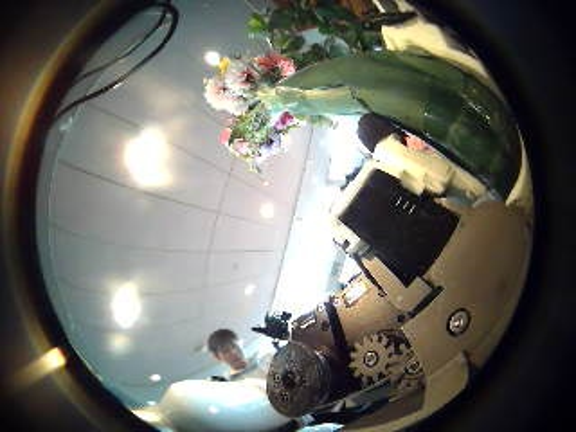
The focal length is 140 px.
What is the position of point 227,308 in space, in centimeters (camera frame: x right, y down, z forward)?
(-105.3, 180.3, 210.1)

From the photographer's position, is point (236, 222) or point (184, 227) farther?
point (236, 222)

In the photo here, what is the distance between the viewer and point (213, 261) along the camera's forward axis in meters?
1.804

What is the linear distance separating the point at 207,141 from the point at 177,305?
2.173 meters

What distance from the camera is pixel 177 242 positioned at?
130.3 cm

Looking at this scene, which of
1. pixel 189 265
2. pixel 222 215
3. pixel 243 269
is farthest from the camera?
pixel 243 269

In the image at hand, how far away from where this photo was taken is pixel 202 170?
1482 mm

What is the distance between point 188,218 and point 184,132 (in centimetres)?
100.0

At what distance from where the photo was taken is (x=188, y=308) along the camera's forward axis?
139.3 cm

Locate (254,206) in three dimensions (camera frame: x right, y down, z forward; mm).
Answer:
(-538, -120, 2475)

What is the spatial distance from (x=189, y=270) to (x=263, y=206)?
1.743 metres

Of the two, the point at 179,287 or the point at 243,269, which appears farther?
the point at 243,269

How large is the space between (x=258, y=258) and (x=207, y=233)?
141.7 cm

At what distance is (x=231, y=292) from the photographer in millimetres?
2169

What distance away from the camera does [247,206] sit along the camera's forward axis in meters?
2.308

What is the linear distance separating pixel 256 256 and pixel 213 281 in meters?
1.071

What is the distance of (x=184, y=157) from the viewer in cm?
123.9

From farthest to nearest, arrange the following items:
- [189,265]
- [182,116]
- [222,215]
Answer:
[222,215] → [189,265] → [182,116]

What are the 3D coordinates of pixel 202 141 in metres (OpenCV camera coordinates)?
(-0.996, -0.874, 1.391)

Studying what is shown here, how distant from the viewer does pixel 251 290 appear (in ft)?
8.872

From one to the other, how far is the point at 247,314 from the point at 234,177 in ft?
9.775

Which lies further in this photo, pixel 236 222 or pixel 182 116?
pixel 236 222

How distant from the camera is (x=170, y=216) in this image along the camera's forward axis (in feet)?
3.962
